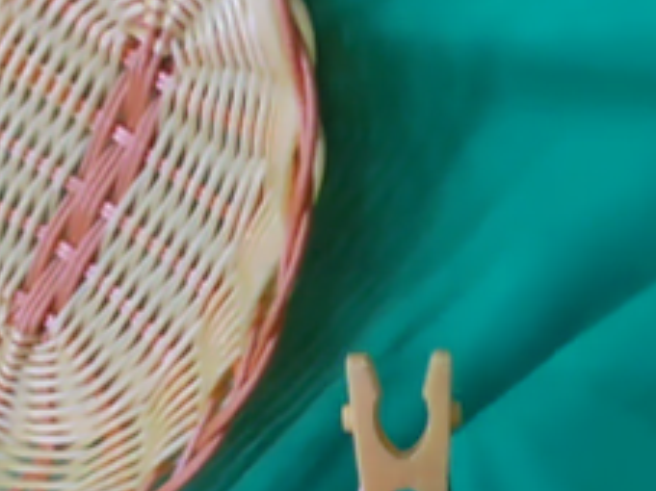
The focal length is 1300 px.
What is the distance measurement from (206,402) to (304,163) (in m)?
0.08

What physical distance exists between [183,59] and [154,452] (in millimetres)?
100

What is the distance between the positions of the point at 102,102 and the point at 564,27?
4.90 inches

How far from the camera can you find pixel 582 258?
0.28m

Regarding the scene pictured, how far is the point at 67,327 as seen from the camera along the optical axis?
1.183 feet

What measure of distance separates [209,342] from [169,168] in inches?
1.74

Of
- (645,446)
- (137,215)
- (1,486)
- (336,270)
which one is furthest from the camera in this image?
(1,486)

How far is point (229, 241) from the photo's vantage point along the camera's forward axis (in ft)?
1.05

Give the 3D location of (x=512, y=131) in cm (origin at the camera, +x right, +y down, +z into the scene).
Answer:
(4.0, -2.5, 28.1)

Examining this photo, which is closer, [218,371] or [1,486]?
[218,371]

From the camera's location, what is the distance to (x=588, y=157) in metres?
0.27

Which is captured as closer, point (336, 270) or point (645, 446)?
point (645, 446)

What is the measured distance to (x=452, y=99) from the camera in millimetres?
286

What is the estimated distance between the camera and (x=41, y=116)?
0.34 m

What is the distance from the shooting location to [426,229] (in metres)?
0.30

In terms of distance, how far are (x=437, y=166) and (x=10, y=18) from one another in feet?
0.39

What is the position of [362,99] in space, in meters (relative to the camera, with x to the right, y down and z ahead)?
(0.008, -0.033, 0.298)

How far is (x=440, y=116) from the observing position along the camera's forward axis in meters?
0.29

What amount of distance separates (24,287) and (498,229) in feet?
0.47

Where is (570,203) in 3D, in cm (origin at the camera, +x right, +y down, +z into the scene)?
(5.2, -0.9, 27.9)

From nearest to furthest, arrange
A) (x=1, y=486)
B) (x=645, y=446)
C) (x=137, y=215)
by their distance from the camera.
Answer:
(x=645, y=446) → (x=137, y=215) → (x=1, y=486)

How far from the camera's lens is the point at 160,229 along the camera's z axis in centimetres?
33.5

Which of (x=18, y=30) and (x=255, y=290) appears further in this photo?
(x=18, y=30)
